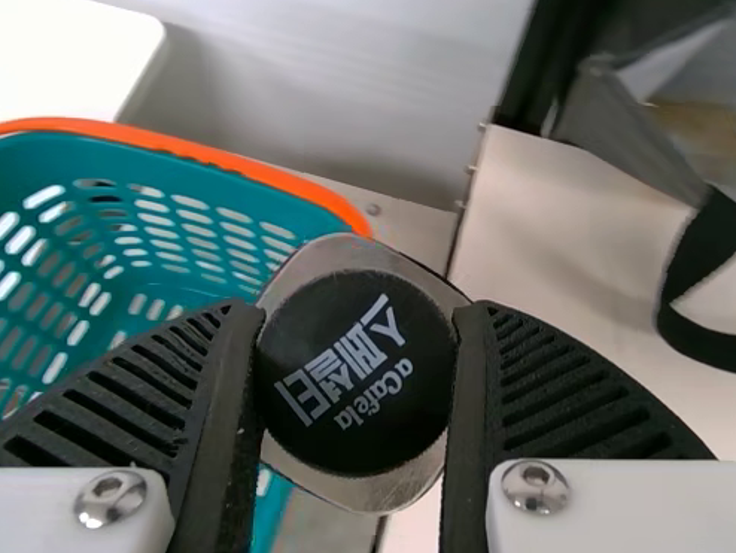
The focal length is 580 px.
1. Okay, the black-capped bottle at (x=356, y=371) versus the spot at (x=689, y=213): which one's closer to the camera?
The black-capped bottle at (x=356, y=371) is nearer.
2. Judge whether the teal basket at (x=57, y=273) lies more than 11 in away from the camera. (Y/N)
Y
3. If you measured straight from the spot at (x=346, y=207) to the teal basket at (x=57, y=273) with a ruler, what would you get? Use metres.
Looks like 0.242 m.
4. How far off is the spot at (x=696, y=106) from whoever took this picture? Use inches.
Approximately 19.4 in.
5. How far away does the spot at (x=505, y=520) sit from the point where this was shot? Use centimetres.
About 6.4 cm.
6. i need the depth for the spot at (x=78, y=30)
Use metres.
It's about 0.635 m away.
